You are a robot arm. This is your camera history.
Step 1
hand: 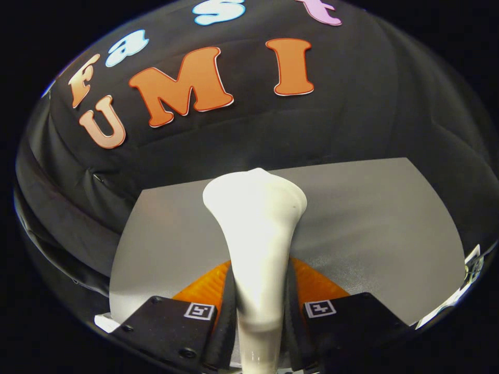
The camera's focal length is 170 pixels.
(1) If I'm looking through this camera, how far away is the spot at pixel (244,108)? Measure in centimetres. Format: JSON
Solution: {"result_cm": 62.1}
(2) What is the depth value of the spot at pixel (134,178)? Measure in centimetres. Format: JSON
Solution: {"result_cm": 83.7}
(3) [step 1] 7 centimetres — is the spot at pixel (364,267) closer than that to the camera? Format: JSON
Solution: {"result": false}
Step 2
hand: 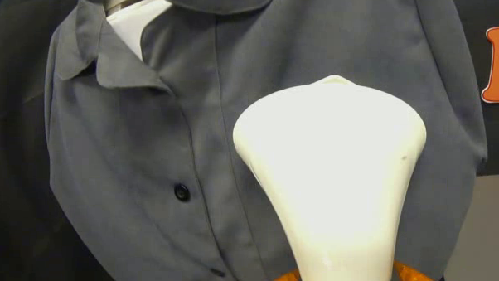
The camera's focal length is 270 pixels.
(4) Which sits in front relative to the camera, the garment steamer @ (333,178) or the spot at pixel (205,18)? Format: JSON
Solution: {"result": "garment steamer @ (333,178)"}
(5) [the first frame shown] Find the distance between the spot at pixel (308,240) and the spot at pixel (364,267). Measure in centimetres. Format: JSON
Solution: {"result_cm": 7.9}
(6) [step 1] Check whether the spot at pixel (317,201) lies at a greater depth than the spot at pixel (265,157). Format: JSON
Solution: {"result": false}
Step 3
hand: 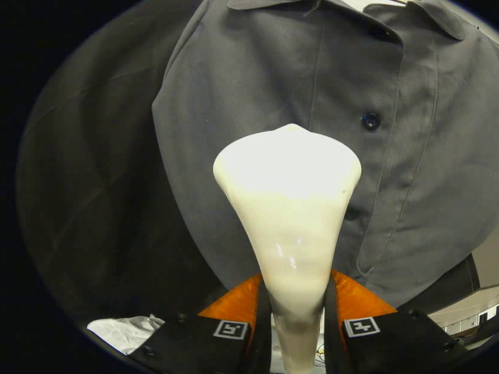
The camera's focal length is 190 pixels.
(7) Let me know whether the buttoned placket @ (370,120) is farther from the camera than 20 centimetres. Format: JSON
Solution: {"result": false}
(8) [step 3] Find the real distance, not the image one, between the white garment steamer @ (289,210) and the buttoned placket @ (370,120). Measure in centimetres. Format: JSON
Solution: {"result_cm": 9.4}
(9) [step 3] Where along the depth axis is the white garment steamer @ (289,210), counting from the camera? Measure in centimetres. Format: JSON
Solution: {"result_cm": 10.7}
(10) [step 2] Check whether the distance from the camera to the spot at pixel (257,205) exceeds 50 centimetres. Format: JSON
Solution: {"result": false}
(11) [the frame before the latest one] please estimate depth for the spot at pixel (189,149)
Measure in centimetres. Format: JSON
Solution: {"result_cm": 19.7}
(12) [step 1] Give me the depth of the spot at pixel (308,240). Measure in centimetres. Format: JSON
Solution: {"result_cm": 18.1}
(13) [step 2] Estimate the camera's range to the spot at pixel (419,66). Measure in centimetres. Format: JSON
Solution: {"result_cm": 14.1}
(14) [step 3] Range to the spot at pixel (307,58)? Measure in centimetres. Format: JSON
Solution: {"result_cm": 10.5}
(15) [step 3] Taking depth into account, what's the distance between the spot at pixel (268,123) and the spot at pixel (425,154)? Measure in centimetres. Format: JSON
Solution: {"result_cm": 13.0}
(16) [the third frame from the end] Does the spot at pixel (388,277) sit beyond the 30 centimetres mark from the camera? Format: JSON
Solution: {"result": false}
